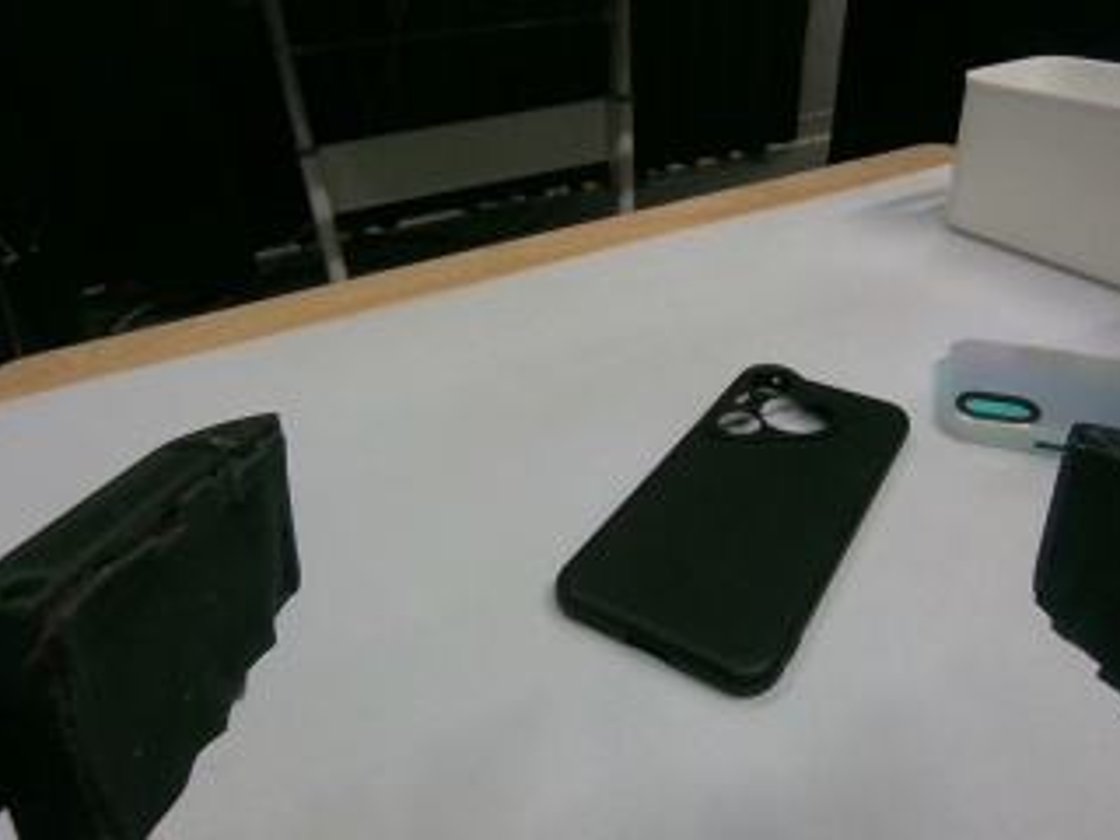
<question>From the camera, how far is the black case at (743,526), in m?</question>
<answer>Looks like 0.26 m.</answer>
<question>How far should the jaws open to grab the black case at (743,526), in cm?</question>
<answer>About 7 cm.</answer>
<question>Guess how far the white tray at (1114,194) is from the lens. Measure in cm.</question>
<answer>It's roughly 40 cm from the lens.</answer>
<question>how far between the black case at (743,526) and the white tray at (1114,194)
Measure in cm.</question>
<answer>Estimated: 31 cm.</answer>
